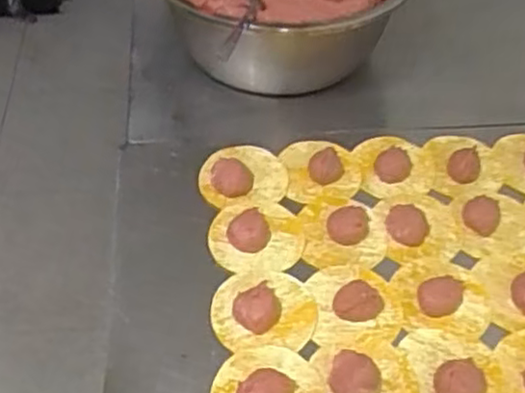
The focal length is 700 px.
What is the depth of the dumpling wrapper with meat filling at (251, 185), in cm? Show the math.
Opposite edges: (198, 177), (288, 177)
Physical span ≈ 8.6 cm
Apparent span = 288 − 198 = 90 px
Distance from the camera = focal length × physical span ÷ apparent span = 700 × 8.6 ÷ 90 = 66.9 cm
